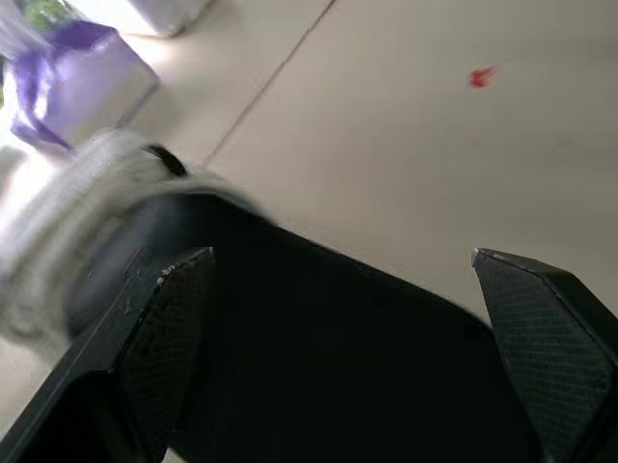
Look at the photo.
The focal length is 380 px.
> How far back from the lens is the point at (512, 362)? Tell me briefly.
The scene depth at the point at (512, 362) is 8.1 centimeters.
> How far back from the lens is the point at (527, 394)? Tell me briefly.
The scene depth at the point at (527, 394) is 7.5 centimeters.
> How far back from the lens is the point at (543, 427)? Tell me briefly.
The scene depth at the point at (543, 427) is 6.9 centimeters.
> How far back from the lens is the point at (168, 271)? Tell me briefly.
The scene depth at the point at (168, 271) is 7.2 centimeters.
